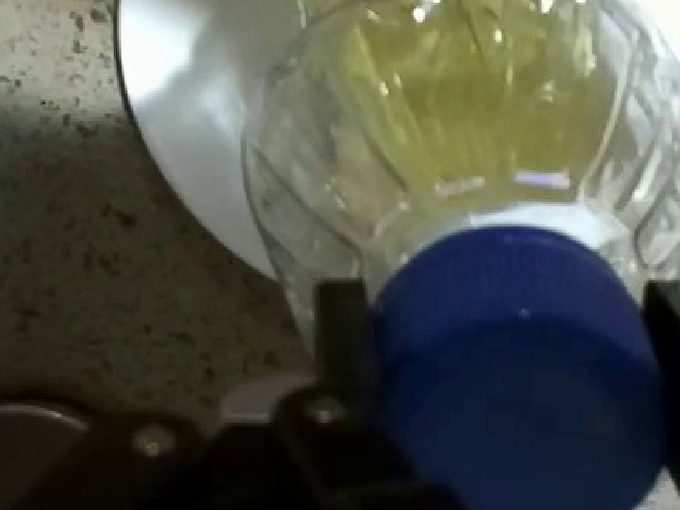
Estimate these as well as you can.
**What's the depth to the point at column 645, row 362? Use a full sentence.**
The point at column 645, row 362 is at a depth of 6 inches.

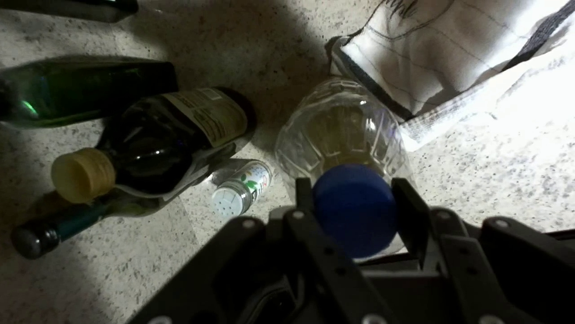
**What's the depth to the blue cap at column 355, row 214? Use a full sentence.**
The blue cap at column 355, row 214 is at a depth of 6 inches.

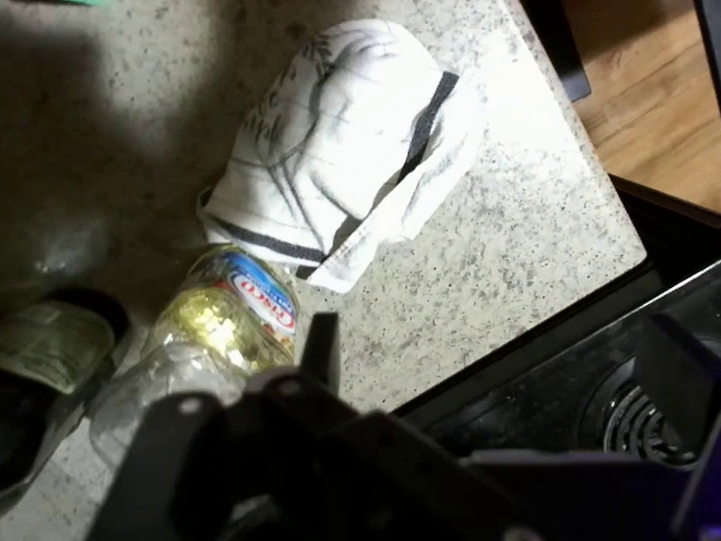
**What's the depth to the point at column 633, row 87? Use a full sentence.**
The point at column 633, row 87 is at a depth of 51 inches.

